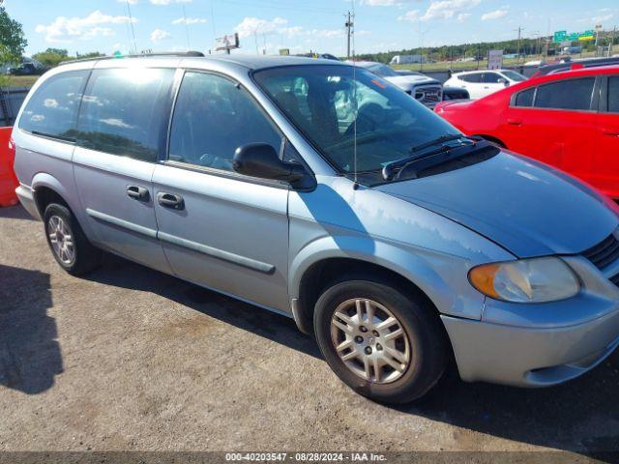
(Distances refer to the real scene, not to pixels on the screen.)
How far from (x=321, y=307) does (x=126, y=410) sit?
1227mm

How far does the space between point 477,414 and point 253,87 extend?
2.19 meters

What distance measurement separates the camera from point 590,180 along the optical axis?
17.1 ft

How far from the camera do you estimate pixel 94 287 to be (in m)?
4.48

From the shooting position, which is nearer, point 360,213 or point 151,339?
point 360,213

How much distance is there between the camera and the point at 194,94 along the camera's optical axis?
11.0 feet

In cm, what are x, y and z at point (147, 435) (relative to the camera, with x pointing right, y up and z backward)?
(-83, -105, -265)

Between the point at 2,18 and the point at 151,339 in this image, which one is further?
the point at 2,18

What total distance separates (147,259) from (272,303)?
48.1 inches

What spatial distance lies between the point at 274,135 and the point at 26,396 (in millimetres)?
2109

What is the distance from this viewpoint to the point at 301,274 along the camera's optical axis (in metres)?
2.82

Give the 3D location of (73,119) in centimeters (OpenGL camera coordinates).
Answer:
(-192, 91, -418)

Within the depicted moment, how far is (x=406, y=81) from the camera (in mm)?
15141

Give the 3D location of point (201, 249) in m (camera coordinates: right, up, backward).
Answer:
(-0.69, -0.12, -3.31)

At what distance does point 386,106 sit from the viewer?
138 inches

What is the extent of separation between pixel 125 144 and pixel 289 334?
179cm

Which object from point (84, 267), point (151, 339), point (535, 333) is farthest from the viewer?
point (84, 267)

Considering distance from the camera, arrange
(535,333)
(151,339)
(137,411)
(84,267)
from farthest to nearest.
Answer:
1. (84,267)
2. (151,339)
3. (137,411)
4. (535,333)

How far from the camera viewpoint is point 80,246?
445 centimetres

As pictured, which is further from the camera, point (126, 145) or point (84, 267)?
point (84, 267)

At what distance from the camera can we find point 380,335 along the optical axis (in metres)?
2.62

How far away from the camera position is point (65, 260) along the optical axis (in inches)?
184

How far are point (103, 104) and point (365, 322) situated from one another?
268cm
